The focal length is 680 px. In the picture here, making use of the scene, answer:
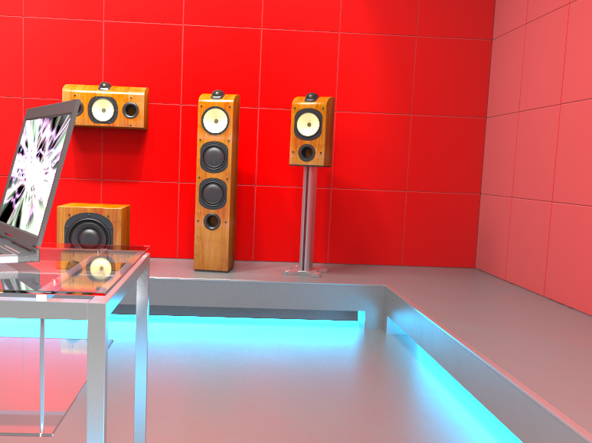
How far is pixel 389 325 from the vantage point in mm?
3693

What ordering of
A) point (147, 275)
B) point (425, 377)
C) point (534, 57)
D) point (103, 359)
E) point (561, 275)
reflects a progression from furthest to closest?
point (534, 57) > point (561, 275) > point (425, 377) > point (147, 275) > point (103, 359)

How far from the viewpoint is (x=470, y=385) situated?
8.00ft

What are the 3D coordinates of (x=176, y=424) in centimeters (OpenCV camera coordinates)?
(-40, 68, 225)

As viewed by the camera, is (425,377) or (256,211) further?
(256,211)

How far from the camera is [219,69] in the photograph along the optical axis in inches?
172

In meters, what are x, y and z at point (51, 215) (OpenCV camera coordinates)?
(-1.58, -0.04, 4.33)

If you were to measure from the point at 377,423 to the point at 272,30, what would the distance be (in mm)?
2820

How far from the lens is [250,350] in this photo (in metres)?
3.22

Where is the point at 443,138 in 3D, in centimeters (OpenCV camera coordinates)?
(96, -55, 455)

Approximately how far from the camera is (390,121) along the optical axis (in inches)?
177

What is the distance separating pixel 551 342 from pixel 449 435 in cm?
63

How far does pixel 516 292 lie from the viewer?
3741 millimetres

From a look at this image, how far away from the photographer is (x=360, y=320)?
3.90m

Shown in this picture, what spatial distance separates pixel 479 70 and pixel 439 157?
0.62 m

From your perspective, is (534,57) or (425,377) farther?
(534,57)

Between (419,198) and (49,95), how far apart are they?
249 cm

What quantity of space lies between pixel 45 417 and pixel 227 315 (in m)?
2.91

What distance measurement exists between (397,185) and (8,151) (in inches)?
99.8

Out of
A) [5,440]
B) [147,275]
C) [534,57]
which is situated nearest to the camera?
[147,275]

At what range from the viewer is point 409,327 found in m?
3.25

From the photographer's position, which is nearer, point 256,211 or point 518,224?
point 518,224

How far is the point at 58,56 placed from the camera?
14.0 ft
